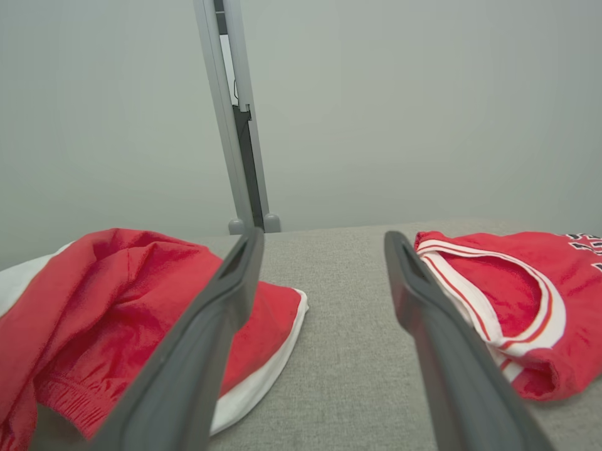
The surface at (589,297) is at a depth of 0.21 meters.
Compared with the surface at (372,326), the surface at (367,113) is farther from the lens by 0.45 meters.
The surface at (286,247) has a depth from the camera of 0.39 meters.
